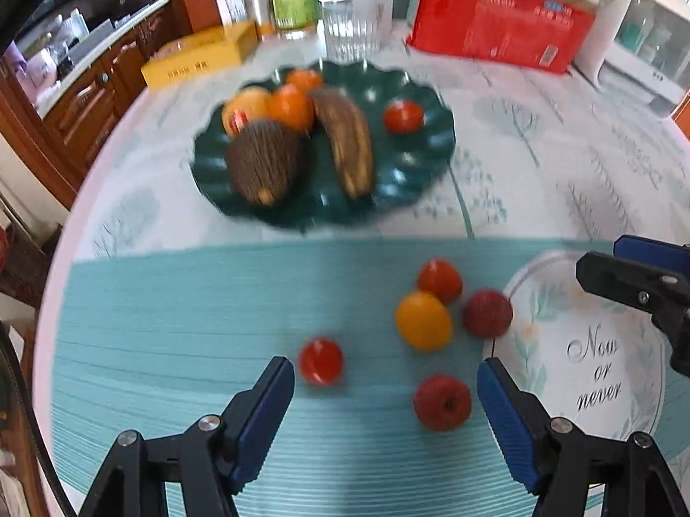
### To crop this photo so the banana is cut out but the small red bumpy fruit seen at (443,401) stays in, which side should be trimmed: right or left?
left

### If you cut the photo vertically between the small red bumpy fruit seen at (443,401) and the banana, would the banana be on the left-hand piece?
yes

